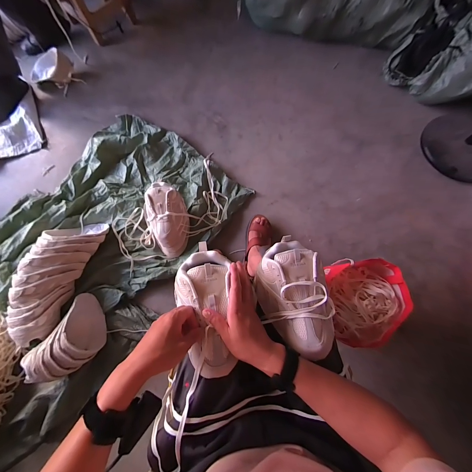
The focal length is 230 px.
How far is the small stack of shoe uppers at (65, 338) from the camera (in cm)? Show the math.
Opposite edges: (97, 299), (24, 382)
Physical size ≈ 37.7 cm
Apparent size = √((97 - 24)² + (382 - 299)²) = 111 px
Depth = focal length · physical size / apparent size = 230 · 37.7 / 111 = 78.1 cm
